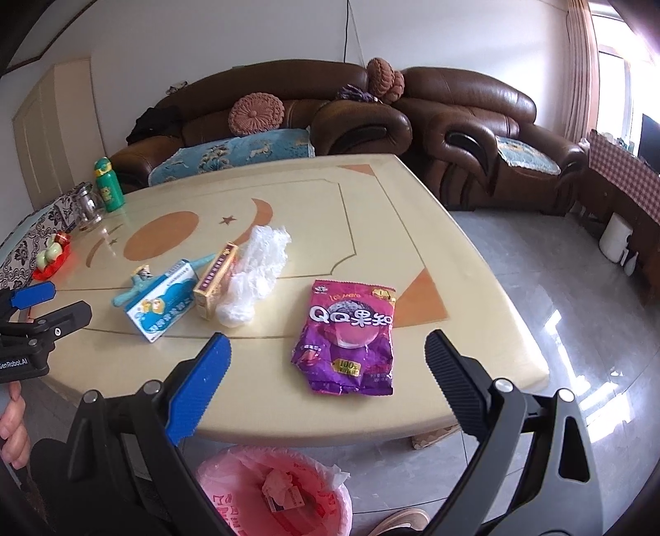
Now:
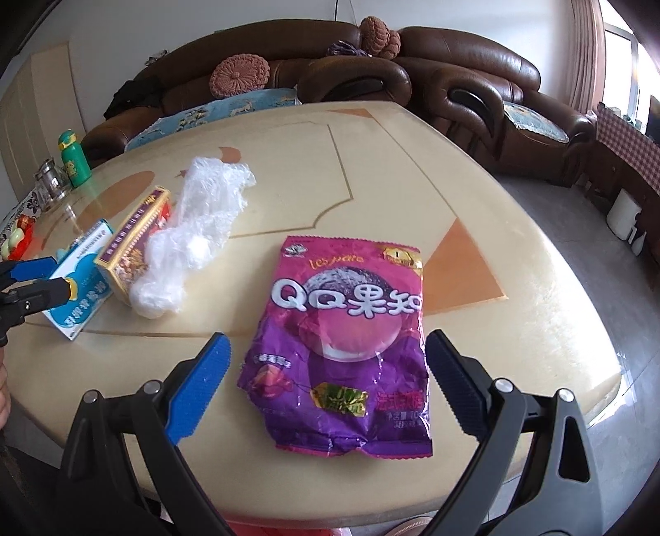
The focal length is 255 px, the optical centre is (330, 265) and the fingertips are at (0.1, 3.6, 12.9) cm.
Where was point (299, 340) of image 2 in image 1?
[325, 337]
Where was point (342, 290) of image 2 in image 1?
[348, 313]
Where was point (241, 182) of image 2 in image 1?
[285, 243]
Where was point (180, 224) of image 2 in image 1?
[248, 270]
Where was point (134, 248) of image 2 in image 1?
[219, 283]
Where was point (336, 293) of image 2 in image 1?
[344, 314]
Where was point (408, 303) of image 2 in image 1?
[383, 320]
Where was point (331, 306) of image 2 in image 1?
[342, 320]
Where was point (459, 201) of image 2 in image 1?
[430, 255]
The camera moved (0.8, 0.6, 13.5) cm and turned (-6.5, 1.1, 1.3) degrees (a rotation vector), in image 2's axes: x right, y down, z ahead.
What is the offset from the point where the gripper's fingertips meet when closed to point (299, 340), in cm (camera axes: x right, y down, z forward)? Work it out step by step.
Same point in image 1: (325, 337)
Lens distortion: too large to triangulate
Depth by eye ≈ 13.6 cm
Right of the camera = (x - centre x) · depth / focal length = (299 - 330) · 13.6 / 255 = -1.7 cm
Down from the camera = (y - centre y) · depth / focal length = (340 - 265) · 13.6 / 255 = 4.0 cm
Offset = (right, down, depth) - fingertips = (-1.7, 4.0, 13.6) - (0.1, 3.6, 12.9) = (-1.8, 0.4, 0.7) cm
Would the fingertips close on that exact spot? maybe
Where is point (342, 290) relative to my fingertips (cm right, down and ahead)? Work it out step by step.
Same point in image 1: (348, 313)
Lens distortion: small
Corrected for the turn = (348, 313) rotated by (6.5, -1.1, -1.3) degrees = (344, 283)
Parallax in y = 283 - 290 = -7 px, too small to triangulate
Depth by eye ≈ 15.6 cm
Right of the camera = (x - centre x) · depth / focal length = (342 - 330) · 15.6 / 255 = 0.7 cm
Down from the camera = (y - centre y) · depth / focal length = (290 - 265) · 15.6 / 255 = 1.5 cm
Offset = (right, down, depth) - fingertips = (0.7, 1.5, 15.6) - (0.1, 3.6, 12.9) = (0.6, -2.1, 2.7) cm
Would the fingertips close on that exact spot? no
